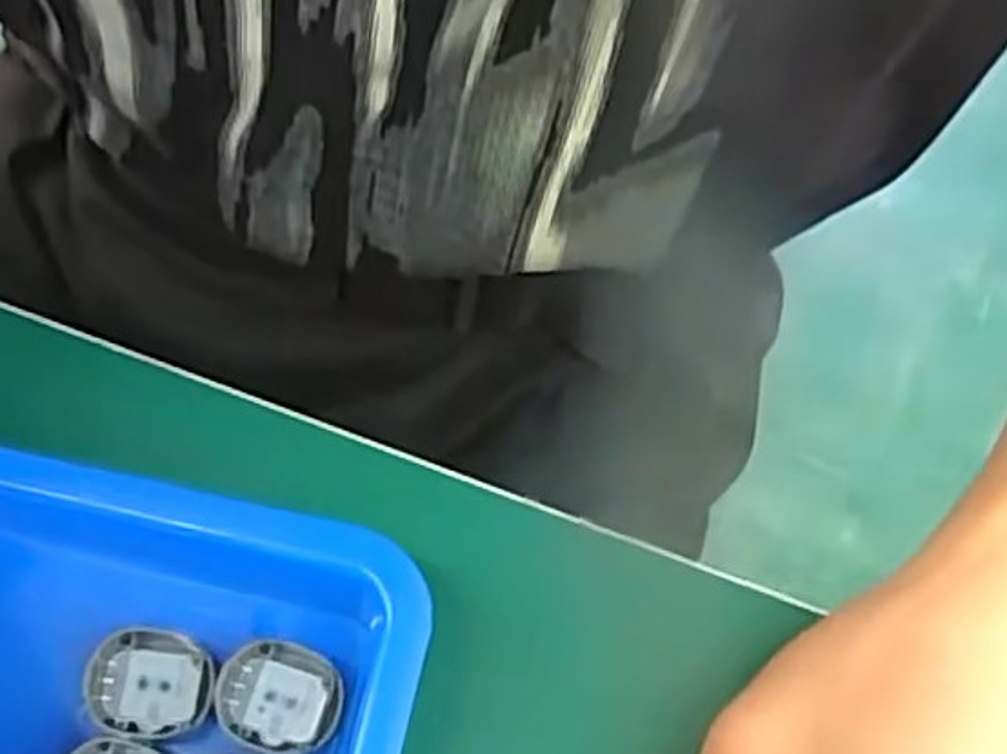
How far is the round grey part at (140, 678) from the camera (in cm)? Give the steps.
Opposite edges: (82, 682), (213, 682)
Actual size ≈ 3.0 cm
Size in pixels = 213 − 82 = 131 px
Focal length ≈ 1080 px
Distance from the camera = focal length × actual size / size in pixels = 1080 × 3.0 / 131 = 24.7 cm
